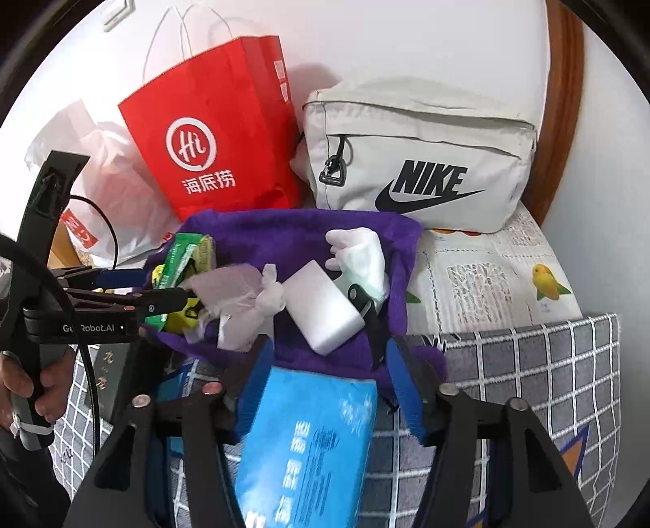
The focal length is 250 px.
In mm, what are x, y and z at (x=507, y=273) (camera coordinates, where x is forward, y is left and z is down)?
(266, -230, -3)

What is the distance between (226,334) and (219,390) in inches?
6.76

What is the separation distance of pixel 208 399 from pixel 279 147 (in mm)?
308

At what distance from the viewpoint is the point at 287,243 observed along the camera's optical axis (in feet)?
1.102

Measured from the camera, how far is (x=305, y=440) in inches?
5.55

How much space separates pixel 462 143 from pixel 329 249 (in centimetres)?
21.9

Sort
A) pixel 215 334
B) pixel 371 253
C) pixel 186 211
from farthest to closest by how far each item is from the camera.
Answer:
pixel 186 211 → pixel 215 334 → pixel 371 253

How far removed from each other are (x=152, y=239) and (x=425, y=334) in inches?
17.97

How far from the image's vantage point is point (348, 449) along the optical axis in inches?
5.32

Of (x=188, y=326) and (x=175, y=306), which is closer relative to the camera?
(x=175, y=306)

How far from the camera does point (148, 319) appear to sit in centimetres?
24.5

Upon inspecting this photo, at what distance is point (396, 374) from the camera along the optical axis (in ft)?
0.320

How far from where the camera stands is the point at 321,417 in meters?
0.150

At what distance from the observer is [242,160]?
0.935 ft

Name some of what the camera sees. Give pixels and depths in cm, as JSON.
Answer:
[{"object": "sponge block", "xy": [321, 313], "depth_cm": 21.9}, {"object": "grey checked cloth", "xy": [528, 374], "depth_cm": 17.8}, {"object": "blue tissue pack", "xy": [313, 439], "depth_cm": 14.1}, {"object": "beige Nike bag", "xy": [423, 159], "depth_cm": 25.8}, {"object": "towel", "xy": [293, 236], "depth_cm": 34.0}, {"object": "red paper bag", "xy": [219, 142], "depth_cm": 26.4}]

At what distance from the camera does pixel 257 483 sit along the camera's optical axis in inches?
4.86

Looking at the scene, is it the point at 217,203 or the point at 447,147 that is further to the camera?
the point at 217,203

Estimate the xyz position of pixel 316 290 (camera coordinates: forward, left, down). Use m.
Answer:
(0.233, 0.013, 0.013)
